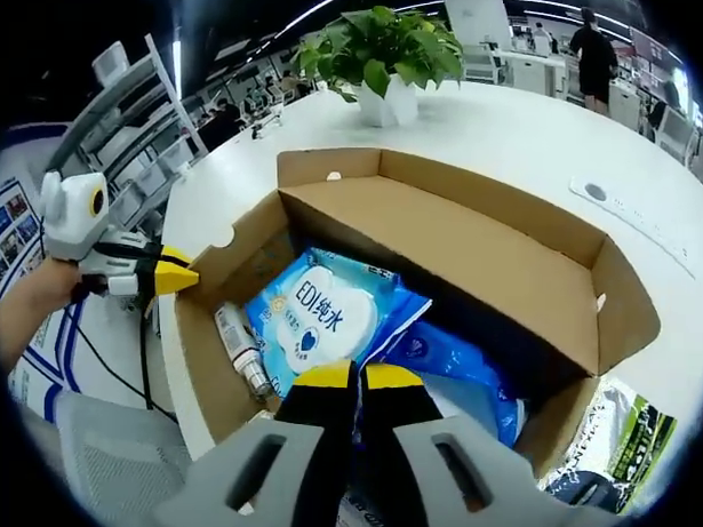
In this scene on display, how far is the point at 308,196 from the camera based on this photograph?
213mm

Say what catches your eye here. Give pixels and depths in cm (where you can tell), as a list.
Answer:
- small bottle (242, 351): 19.3 cm
- printed packet (625, 437)

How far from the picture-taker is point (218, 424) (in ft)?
0.346

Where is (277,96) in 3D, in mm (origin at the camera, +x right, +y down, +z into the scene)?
(-1820, -3987, 4574)

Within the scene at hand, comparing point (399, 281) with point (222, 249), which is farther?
point (222, 249)

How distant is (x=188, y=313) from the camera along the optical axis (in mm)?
184

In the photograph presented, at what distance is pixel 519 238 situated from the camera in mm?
179

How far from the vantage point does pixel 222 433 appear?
100 millimetres

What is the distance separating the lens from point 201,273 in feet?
0.707

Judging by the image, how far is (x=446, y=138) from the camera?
383mm

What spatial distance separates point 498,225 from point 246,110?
621.9cm

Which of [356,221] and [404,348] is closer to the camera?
[404,348]

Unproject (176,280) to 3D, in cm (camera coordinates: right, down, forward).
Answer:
(-16.4, 1.8, 18.3)

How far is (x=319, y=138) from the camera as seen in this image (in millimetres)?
573

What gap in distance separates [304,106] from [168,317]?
3.861 feet

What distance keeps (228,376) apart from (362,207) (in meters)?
0.183

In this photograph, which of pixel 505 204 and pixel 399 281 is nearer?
pixel 399 281

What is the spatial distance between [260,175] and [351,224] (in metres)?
0.483
